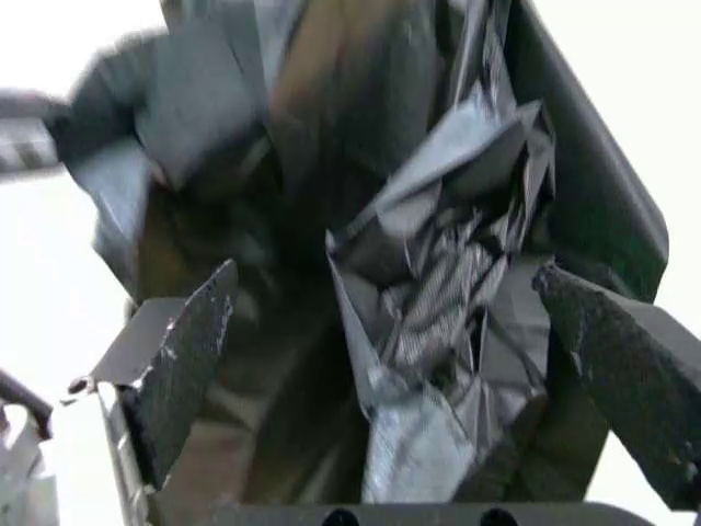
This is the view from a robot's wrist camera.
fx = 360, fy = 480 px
I'm trying to tell which is farther from the camera, pixel (563, 416) or pixel (208, 147). -> Pixel (563, 416).
Farther one, pixel (610, 458) or pixel (635, 100)? -> Pixel (610, 458).
Distance, pixel (42, 75) to pixel (635, 100)? -> 24.1 inches.
Say the depth of pixel (233, 57). -> 6.5 inches.
